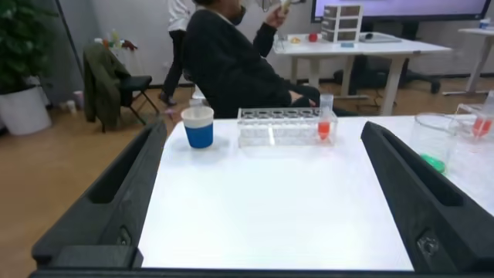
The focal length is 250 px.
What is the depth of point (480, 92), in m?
2.880
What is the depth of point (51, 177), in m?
1.752
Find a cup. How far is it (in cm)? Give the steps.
Location: (197, 115)
Edge pixels: (197, 106), (197, 147)
Size in the image = 147 - 106 = 41 px
True size ≈ 9.8 cm
Depth = focal length × true size / size in the image = 250 × 9.8 / 41 = 59.8 cm
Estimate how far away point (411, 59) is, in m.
3.337
